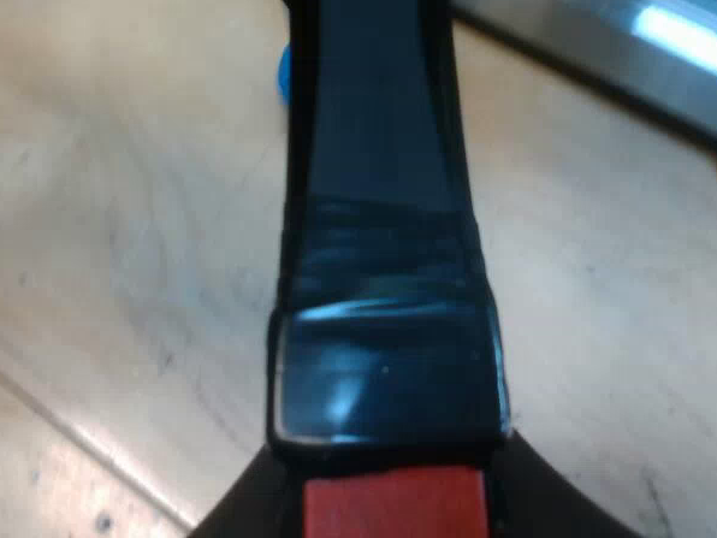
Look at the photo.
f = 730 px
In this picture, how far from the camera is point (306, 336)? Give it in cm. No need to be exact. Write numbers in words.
Eight centimetres.
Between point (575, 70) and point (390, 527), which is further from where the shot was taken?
Point (575, 70).
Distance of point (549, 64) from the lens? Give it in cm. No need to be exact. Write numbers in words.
Thirty-three centimetres.
